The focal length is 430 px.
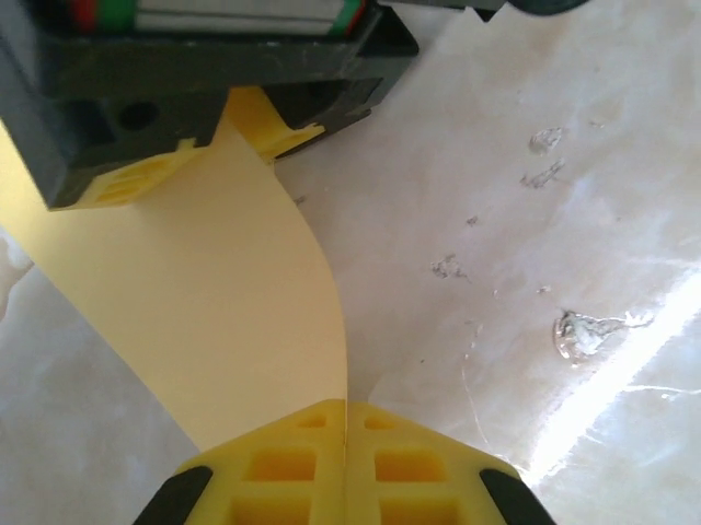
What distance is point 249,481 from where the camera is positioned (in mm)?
61

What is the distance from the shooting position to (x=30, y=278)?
167 mm

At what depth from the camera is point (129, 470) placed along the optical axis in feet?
0.510

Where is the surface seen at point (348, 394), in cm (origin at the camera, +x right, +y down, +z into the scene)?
(0.2, 4.1, 13.8)

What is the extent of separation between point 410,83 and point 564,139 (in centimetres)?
4.9

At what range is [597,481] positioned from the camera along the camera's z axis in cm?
12.1

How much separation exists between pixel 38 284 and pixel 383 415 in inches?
6.01

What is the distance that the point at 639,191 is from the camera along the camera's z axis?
12.0 cm

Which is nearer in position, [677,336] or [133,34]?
[133,34]

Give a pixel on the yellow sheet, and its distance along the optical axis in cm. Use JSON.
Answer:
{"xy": [219, 317], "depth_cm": 13.8}

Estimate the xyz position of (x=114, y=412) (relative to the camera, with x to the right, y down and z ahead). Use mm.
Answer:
(-84, 54, 157)

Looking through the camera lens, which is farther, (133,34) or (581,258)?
(581,258)

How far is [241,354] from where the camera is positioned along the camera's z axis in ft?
0.453

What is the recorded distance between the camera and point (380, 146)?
13.7cm

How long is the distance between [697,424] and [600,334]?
3.3 cm

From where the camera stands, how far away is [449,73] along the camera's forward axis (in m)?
0.132

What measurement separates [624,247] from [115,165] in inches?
5.05

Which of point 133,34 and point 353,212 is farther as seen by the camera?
point 353,212
